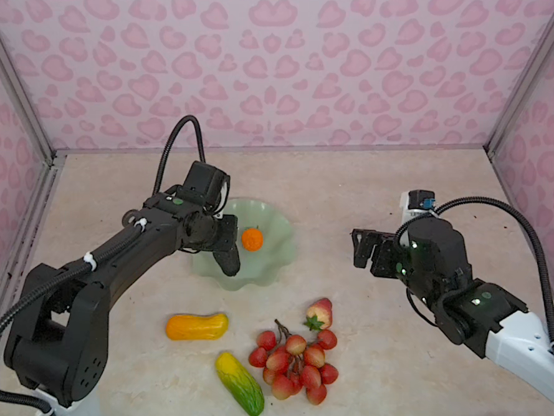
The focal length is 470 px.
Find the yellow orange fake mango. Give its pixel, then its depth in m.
(212, 326), 0.888 m
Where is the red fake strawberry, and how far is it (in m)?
(319, 314), 0.888 m
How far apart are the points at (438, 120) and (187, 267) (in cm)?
74.8
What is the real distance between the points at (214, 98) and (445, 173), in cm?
62.4
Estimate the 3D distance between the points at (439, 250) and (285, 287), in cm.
44.1
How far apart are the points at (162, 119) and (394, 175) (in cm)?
61.2
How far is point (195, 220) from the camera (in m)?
0.67
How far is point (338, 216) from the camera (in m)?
1.10
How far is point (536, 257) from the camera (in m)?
0.60
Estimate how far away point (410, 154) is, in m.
1.23
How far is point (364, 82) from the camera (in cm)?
111.9
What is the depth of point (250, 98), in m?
1.15
